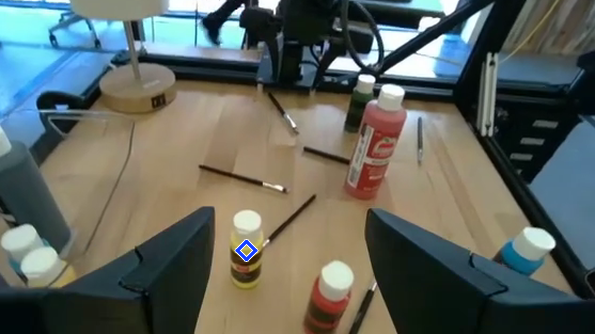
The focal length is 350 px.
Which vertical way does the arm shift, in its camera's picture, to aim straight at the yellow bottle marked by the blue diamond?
down
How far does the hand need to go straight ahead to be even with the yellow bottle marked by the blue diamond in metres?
0.191
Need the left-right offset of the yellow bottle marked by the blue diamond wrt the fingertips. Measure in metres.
left: 0.022
